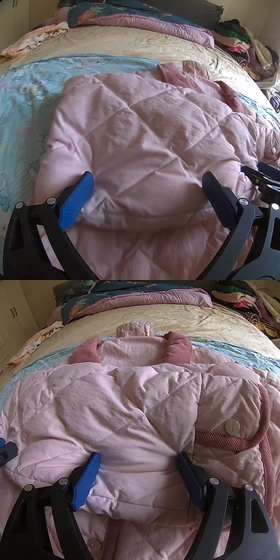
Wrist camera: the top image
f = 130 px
* **far object the beige cover at (126, 40) vs the pink quilted jacket at (147, 120):** The beige cover.
* **more distant: the surface at (95, 32) or the surface at (104, 201):** The surface at (95, 32).
* **nearest pick (the surface at (101, 80), the surface at (58, 141)):** The surface at (58, 141).
* **far object the surface at (238, 205) vs the surface at (211, 191):** The surface at (211, 191).
* **sensor-to-surface at (179, 184) distance:** 4 in.
